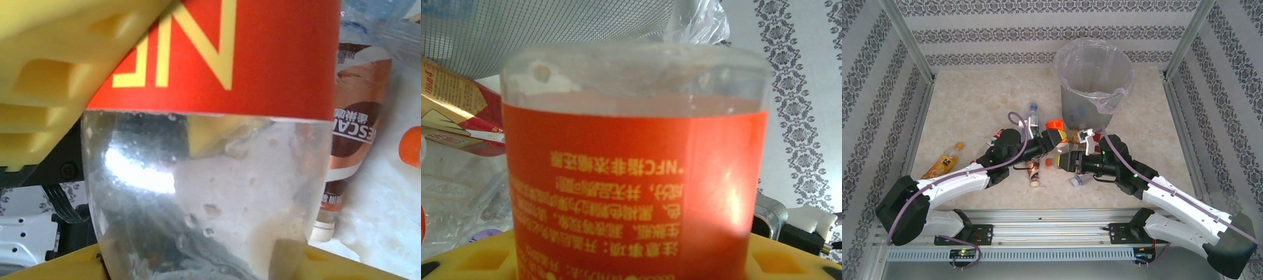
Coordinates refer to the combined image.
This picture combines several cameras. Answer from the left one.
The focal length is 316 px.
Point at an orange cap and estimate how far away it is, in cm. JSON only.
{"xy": [418, 147], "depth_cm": 21.3}
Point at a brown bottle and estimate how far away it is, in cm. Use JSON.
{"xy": [353, 143], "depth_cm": 24.1}
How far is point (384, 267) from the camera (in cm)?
23.6
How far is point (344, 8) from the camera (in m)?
0.255
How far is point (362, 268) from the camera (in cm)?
7.2
